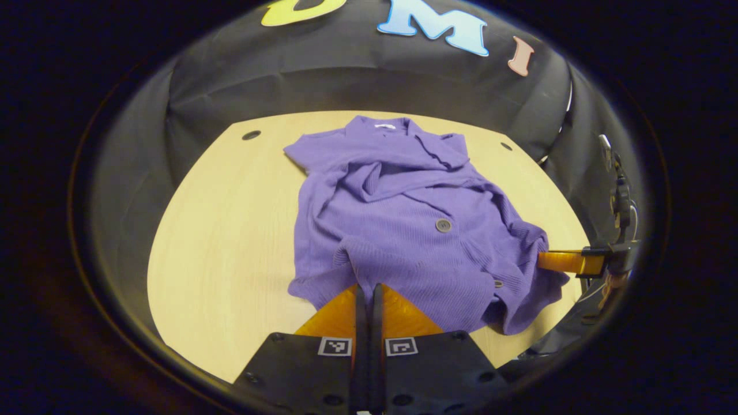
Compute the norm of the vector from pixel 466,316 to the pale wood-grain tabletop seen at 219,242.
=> approx 332 mm
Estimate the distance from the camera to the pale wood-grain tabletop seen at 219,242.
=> I'd say 210 mm.
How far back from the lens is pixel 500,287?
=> About 172 mm.
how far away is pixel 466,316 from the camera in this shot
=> Close to 126 mm.
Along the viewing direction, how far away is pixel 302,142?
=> It's about 353 mm away.
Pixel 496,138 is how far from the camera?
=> Around 549 mm.
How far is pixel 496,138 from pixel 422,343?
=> Roughly 800 mm.
